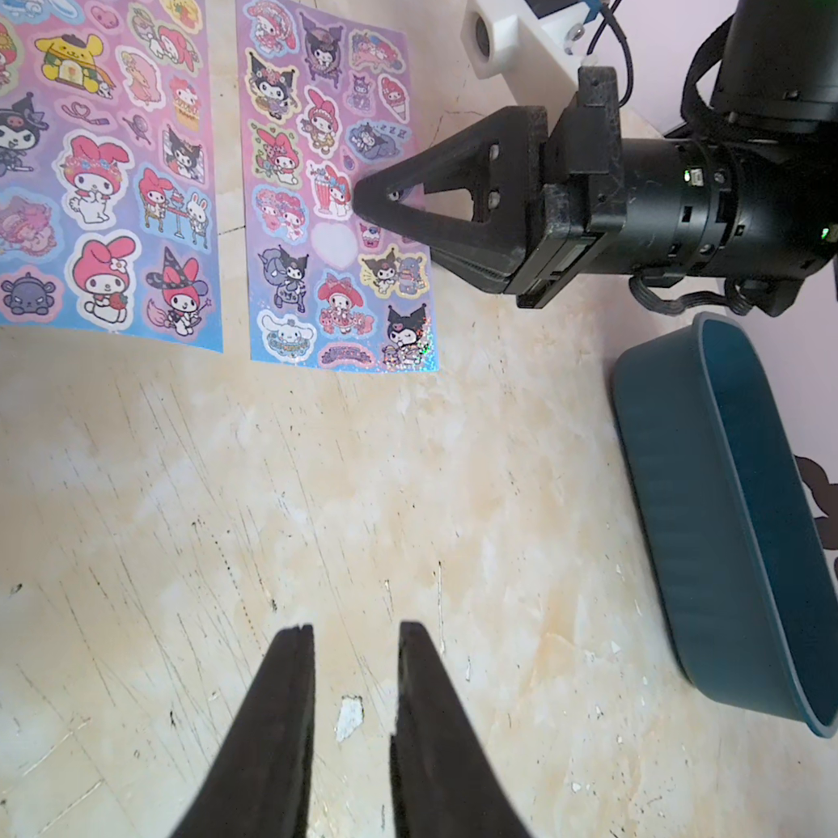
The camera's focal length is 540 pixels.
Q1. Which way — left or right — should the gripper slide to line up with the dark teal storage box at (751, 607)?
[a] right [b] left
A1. a

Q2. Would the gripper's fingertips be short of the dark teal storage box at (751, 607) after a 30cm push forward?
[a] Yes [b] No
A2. b

